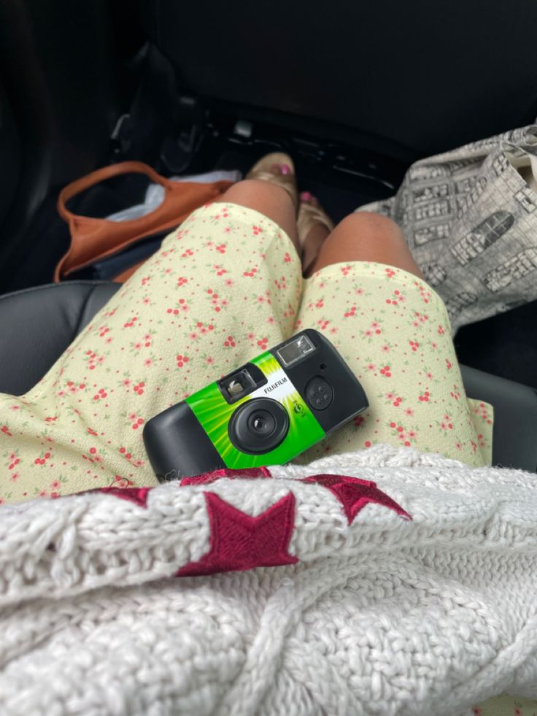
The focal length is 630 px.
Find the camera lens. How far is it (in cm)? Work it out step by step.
Location: (258, 425)
Edges: (231, 441), (285, 411)
Apparent size = sqrt((285 - 231)**2 + (441 - 411)**2) = 62 px
Real size ~ 3.1 cm
Depth = focal length * real size / apparent size = 630 * 3.1 / 62 = 31.5 cm
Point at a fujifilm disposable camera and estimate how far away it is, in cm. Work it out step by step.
Location: (257, 412)
Edges: (150, 458), (352, 373)
Apparent size = sqrt((352 - 150)**2 + (458 - 373)**2) = 219 px
Real size ~ 11.0 cm
Depth = focal length * real size / apparent size = 630 * 11.0 / 219 = 31.6 cm
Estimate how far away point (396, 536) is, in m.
0.248
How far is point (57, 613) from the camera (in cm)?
21.3
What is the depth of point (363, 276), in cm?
36.5
